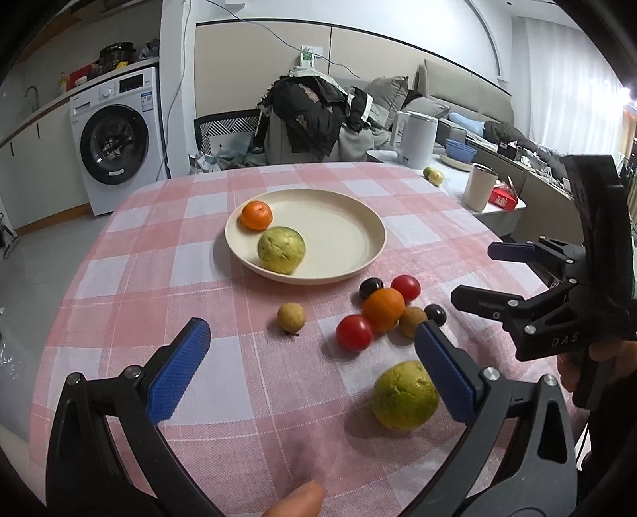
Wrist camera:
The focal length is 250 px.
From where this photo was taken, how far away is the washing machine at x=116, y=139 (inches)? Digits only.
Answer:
46.2
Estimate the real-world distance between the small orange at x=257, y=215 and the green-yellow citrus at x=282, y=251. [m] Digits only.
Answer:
0.114
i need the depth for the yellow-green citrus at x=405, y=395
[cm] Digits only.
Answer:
14.3
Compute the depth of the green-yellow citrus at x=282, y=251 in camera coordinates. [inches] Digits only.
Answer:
10.8
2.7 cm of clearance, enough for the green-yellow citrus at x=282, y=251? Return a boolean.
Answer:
False
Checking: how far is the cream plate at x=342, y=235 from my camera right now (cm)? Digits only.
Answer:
38.1
